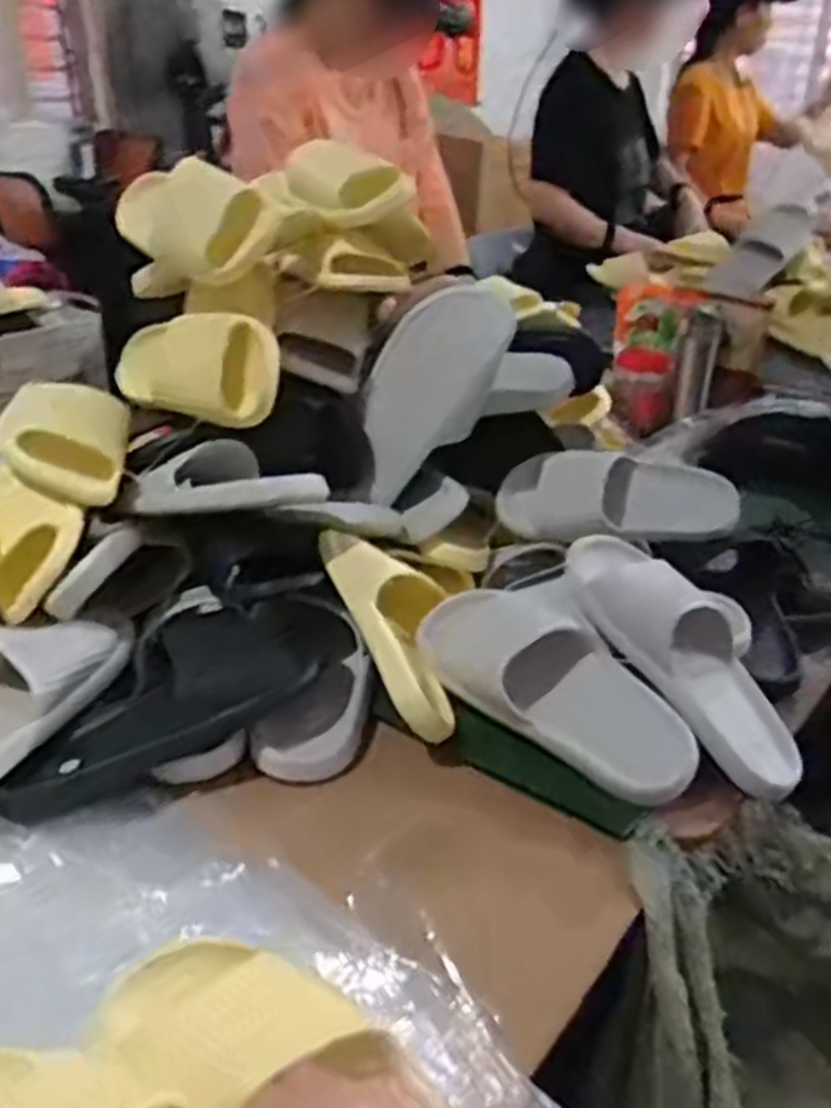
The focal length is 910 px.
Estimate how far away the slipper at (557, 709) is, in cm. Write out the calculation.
Opposite edges: (432, 608), (696, 773)
Actual size parallel to the image plane ≈ 26.6 cm
Size in the image = sqrt((696 - 432)^2 + (773 - 608)^2) = 311 px
Distance = focal length * actual size / size in the image = 910 * 26.6 / 311 = 77.8 cm
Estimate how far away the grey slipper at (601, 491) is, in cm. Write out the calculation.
Opposite edges: (495, 497), (740, 494)
Actual size parallel to the image plane ≈ 26.9 cm
Size in the image = sqrt((740 - 495)^2 + (497 - 494)^2) = 245 px
Distance = focal length * actual size / size in the image = 910 * 26.9 / 245 = 99.9 cm
